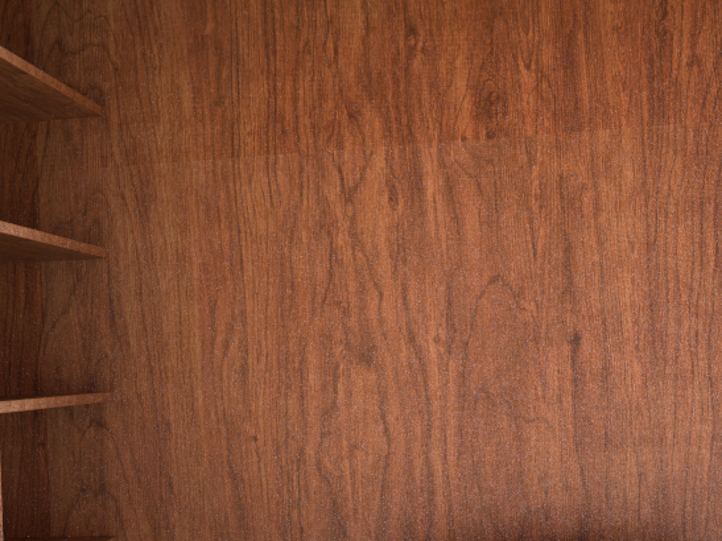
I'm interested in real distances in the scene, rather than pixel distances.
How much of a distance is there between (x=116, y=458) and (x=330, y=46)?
3.96 feet

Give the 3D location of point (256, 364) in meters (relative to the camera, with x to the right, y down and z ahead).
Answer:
(-0.27, 0.24, 3.00)

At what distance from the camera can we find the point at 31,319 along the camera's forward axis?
3093 millimetres

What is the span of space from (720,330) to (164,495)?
1.45 m

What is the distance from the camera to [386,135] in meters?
3.00

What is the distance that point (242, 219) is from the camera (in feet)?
9.96

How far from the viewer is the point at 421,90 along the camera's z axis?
9.84 ft

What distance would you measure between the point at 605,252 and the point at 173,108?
117cm

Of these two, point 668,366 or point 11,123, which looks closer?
point 668,366

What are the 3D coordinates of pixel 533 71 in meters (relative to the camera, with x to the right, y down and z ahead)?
(0.43, -0.49, 2.96)

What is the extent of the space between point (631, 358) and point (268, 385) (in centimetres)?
91

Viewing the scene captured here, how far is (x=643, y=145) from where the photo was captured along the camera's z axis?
2917 millimetres

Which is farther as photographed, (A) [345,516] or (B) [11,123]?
(B) [11,123]

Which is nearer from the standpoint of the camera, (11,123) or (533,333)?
(533,333)

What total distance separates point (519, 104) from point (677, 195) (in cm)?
45

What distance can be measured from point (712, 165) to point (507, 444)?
837 mm

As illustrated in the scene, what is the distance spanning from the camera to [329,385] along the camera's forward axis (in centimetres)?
297

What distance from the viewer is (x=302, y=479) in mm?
2966

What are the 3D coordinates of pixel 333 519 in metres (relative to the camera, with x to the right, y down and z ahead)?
(-0.07, 0.63, 2.95)

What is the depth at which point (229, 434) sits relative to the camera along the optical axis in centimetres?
300

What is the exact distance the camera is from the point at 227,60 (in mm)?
3071
